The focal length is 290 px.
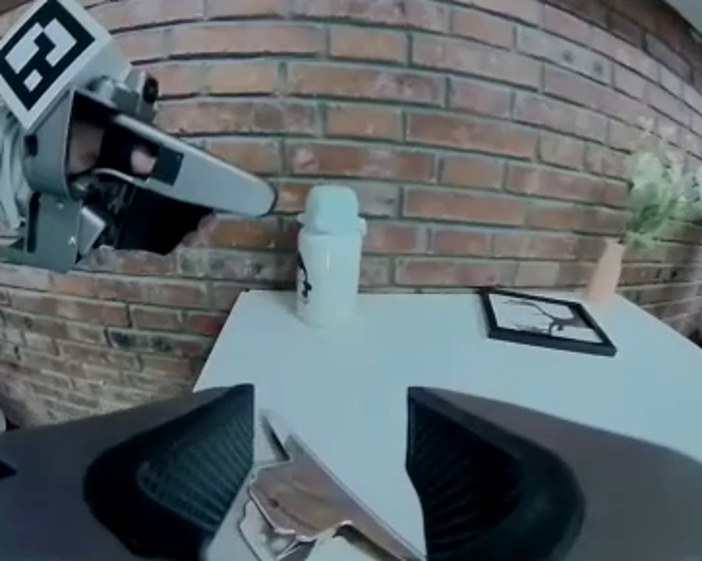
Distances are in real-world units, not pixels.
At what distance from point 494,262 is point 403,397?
32.7cm

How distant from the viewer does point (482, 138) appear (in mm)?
410

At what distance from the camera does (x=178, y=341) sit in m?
0.504

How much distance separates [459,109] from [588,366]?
41.0cm

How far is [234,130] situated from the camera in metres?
0.366

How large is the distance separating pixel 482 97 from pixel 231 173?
16.66 inches

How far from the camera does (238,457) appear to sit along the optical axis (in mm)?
89

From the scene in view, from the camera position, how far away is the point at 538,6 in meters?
0.320

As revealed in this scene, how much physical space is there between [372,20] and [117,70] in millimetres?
362

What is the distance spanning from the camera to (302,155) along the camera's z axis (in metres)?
0.393

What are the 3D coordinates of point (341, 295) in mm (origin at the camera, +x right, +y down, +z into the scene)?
(-12, 19, 380)

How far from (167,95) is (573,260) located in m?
0.791

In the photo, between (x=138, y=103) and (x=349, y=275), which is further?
(x=349, y=275)

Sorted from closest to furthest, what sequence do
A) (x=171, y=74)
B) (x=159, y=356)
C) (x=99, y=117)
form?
(x=99, y=117) → (x=171, y=74) → (x=159, y=356)

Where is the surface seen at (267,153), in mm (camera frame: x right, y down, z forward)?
(-120, -183, 386)

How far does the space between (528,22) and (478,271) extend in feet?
1.452

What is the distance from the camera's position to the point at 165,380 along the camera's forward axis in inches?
21.38

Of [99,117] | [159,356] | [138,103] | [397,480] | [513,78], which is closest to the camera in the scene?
[99,117]

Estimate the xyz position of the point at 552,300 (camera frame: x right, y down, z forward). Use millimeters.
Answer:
(367, 46, 488)

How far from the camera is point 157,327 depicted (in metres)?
0.487

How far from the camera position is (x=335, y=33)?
32.3 cm

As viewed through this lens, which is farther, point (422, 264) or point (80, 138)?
point (422, 264)

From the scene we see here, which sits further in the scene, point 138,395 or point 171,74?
point 138,395
